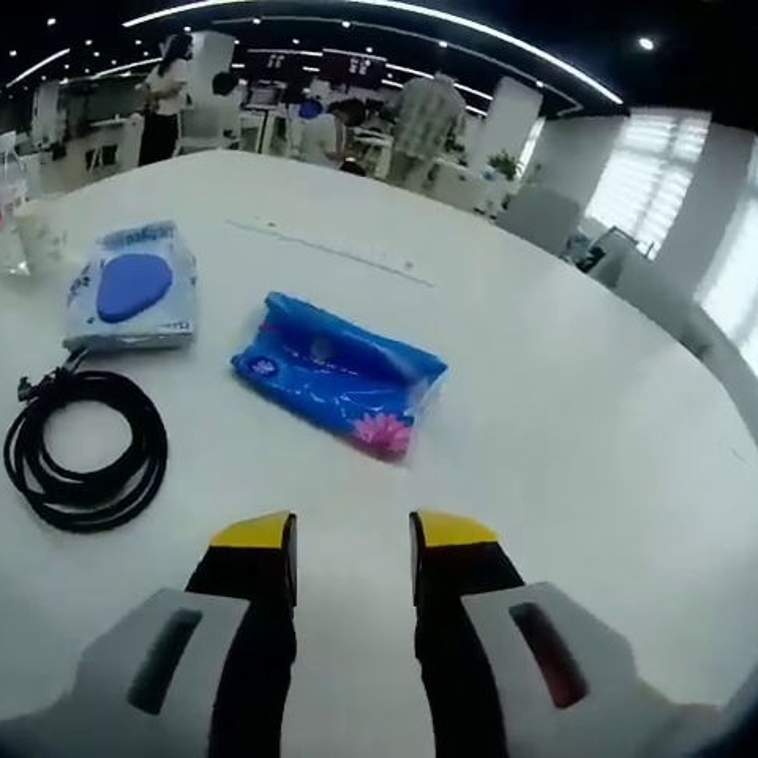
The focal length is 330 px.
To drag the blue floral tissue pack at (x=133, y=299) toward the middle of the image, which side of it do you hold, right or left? right
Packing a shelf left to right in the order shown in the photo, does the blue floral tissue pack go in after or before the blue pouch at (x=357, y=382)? before
